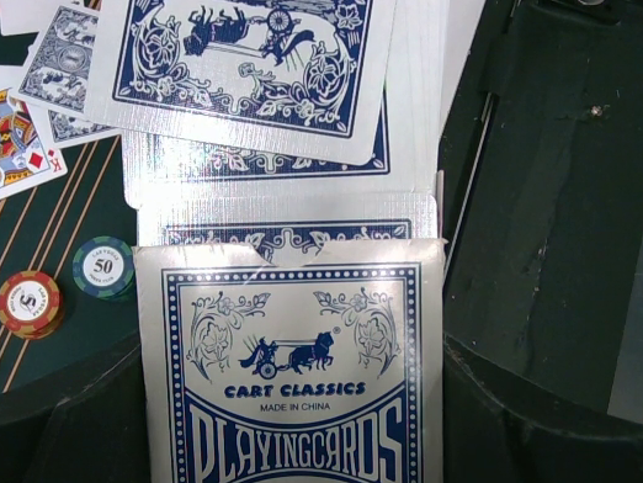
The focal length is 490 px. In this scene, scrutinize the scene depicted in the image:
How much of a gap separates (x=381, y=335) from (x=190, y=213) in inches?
1.81

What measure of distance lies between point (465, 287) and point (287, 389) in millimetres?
280

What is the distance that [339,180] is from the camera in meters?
0.101

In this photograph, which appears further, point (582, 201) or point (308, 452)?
point (582, 201)

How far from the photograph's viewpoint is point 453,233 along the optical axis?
1.201 feet

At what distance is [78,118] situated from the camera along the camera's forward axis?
35.9 centimetres

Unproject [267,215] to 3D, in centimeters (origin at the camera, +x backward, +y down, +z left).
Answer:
(-9.9, -0.5, 1.1)

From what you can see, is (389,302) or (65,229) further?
(65,229)

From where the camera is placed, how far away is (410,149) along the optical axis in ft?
0.339

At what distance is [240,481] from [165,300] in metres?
0.037

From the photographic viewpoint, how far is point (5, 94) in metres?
0.359

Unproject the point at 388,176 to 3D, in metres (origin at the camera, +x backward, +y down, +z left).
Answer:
(-0.102, -0.013, -0.014)

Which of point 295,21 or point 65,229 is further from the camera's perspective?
point 65,229

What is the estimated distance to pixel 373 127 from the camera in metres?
0.103

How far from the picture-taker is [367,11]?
0.105m

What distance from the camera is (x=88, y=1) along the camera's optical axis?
38.1 centimetres

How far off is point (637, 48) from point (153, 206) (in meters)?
0.450

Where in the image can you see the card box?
(288,372)

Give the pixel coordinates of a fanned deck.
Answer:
[248, 40]
